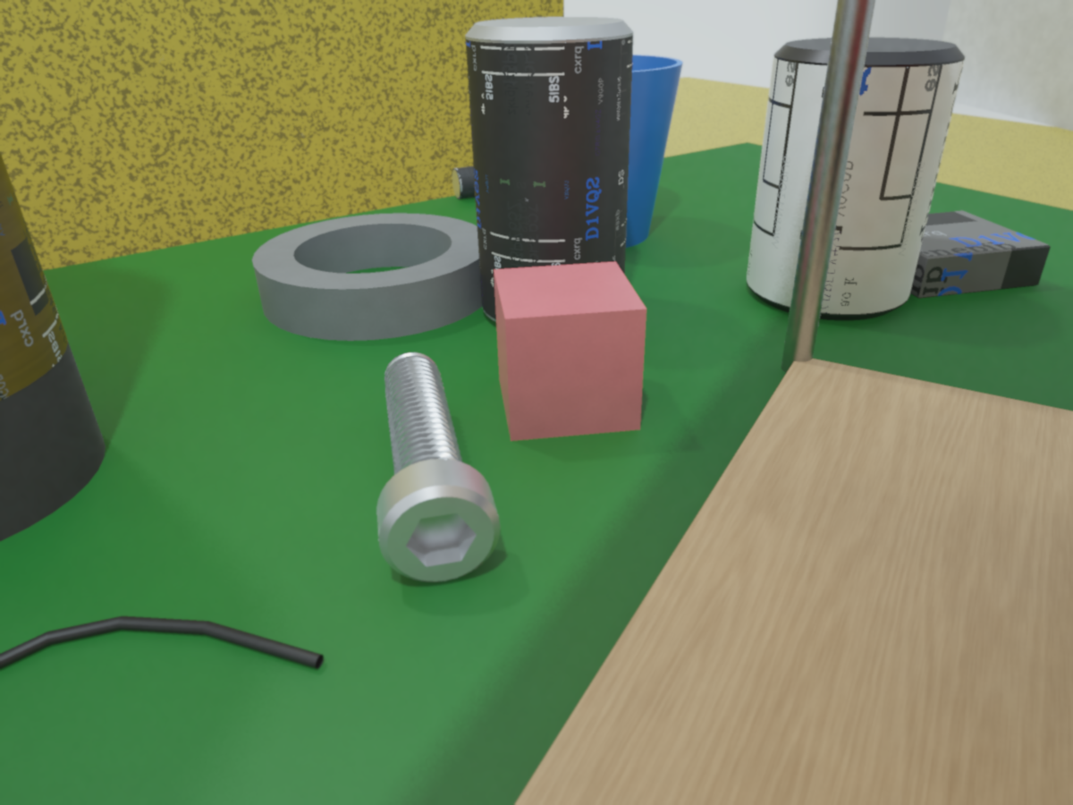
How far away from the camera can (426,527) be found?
0.199m

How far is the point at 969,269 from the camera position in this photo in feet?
1.181

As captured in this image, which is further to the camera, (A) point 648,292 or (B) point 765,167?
(A) point 648,292

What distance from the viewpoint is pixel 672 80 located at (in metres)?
0.396

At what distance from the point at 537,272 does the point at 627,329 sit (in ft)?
0.153

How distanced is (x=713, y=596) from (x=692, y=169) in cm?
47.6

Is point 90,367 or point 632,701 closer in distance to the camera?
point 632,701

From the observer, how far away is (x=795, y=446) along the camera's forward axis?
245 millimetres

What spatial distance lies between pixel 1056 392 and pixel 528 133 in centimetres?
21.9

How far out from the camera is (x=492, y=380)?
301 millimetres

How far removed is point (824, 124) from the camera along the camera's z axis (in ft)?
0.836

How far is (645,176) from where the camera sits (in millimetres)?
416

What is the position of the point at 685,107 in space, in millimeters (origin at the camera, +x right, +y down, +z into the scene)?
(921, -1822, 4724)

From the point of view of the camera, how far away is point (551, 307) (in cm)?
24.7

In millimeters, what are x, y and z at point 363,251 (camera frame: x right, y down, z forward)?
(-93, -81, 411)

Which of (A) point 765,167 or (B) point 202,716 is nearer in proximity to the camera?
(B) point 202,716

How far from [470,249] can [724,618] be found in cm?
23.4

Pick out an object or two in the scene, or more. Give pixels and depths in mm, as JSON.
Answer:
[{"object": "bolt", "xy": [434, 495], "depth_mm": 187}, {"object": "box", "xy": [975, 257], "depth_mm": 357}]
